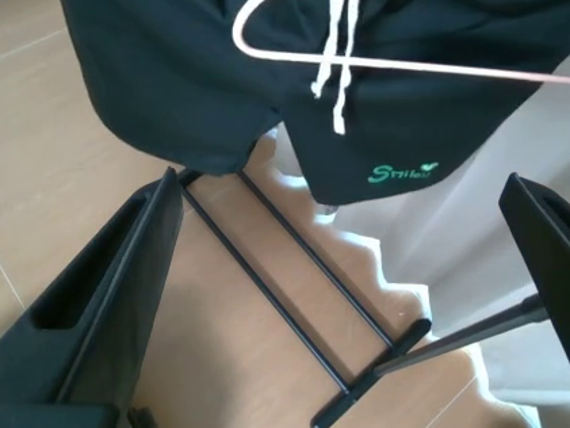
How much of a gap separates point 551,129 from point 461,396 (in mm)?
813

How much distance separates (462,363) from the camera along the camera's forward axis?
1121 mm

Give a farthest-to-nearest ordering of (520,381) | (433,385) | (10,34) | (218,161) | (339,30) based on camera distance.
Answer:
(10,34), (433,385), (520,381), (218,161), (339,30)

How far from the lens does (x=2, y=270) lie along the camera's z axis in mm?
1149

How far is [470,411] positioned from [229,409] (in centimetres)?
60.3

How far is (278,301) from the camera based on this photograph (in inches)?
45.66

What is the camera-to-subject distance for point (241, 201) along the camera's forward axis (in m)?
1.28

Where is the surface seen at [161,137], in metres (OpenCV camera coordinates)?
(-0.149, -0.094, 0.540)

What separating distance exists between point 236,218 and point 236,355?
375 millimetres

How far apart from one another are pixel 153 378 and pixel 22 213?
0.58 m

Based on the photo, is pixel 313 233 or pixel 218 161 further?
pixel 313 233

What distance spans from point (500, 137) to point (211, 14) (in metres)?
0.41

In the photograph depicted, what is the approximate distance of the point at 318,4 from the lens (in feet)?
1.09

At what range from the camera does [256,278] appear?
1178mm

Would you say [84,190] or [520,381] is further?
[84,190]

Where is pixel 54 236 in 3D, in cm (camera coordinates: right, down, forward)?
(-61.3, 5.9, 119.6)

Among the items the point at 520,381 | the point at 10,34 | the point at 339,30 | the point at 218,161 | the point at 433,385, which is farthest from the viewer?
the point at 10,34

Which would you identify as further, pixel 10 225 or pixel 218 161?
pixel 10 225

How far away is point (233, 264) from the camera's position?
1.20 metres

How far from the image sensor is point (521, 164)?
601 millimetres

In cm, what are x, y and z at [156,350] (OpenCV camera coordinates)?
(-31.6, 33.7, 109.8)

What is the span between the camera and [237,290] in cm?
117.0

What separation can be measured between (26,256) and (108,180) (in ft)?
0.94
